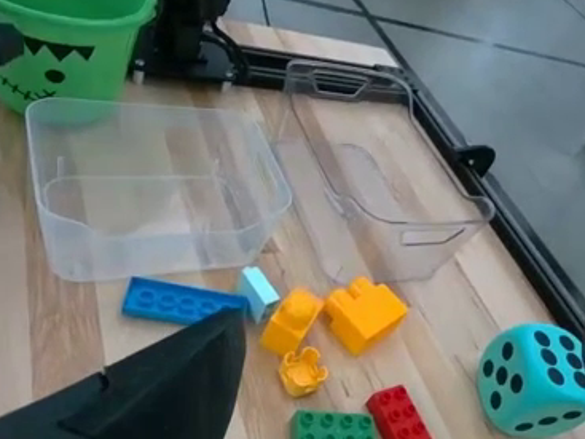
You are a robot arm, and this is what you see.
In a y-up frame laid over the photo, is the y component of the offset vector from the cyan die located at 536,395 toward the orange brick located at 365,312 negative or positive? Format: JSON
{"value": "positive"}
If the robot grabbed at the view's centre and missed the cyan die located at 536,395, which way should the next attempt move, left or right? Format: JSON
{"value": "right"}
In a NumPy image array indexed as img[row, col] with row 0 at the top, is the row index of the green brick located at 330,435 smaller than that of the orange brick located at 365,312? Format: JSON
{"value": "no"}
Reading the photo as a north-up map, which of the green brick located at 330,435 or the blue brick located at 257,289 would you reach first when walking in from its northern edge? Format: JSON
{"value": "the blue brick"}
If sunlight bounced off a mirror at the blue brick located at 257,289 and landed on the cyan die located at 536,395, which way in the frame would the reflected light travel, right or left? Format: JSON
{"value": "right"}
